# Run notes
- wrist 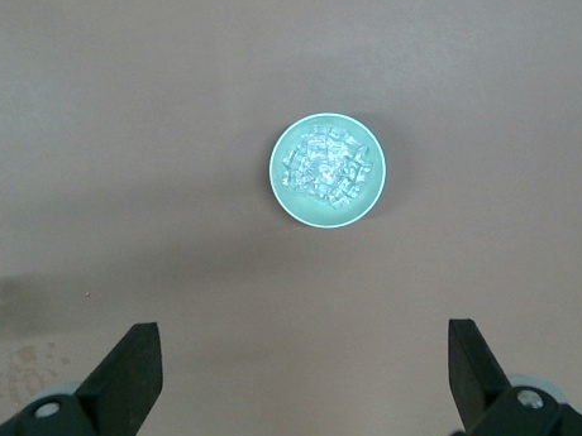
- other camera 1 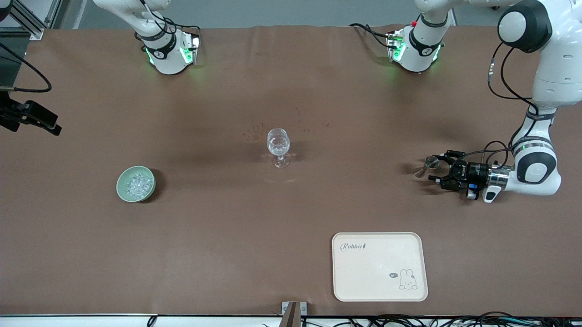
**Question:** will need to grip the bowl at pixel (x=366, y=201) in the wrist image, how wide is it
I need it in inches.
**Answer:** It measures about 5.4 inches.

